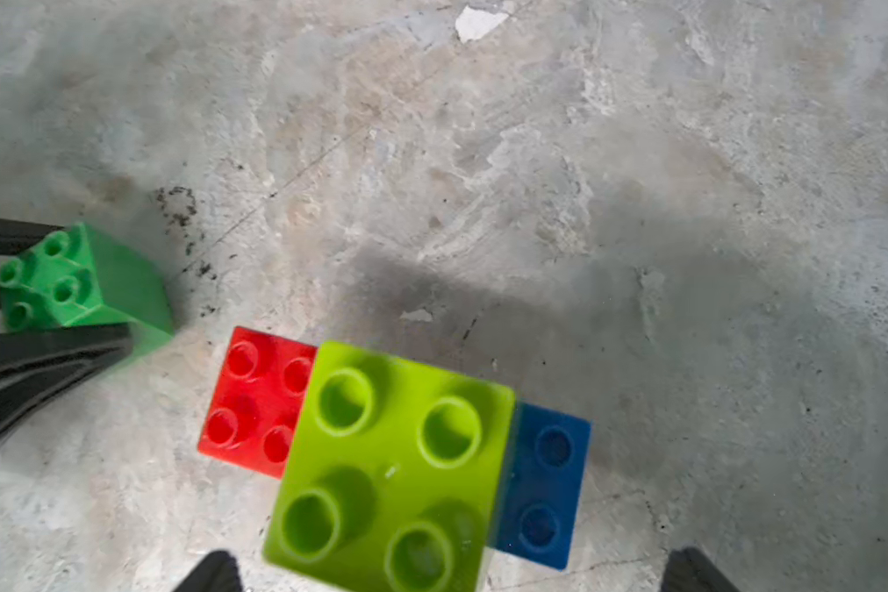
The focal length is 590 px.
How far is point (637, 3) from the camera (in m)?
0.234
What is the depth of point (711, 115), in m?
0.218
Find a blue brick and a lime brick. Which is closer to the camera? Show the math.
Blue brick: pixel (545, 484), depth ~ 13.9 cm
Lime brick: pixel (390, 484), depth ~ 8.6 cm
Compare the depths: 8.6 < 13.9
Answer: lime brick
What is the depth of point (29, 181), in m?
0.255
